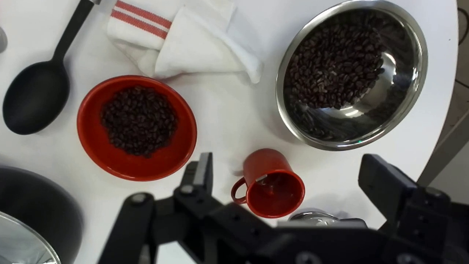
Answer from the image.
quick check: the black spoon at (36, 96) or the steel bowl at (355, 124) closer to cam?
the black spoon

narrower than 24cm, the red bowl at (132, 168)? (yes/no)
yes

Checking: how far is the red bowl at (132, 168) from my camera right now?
409mm

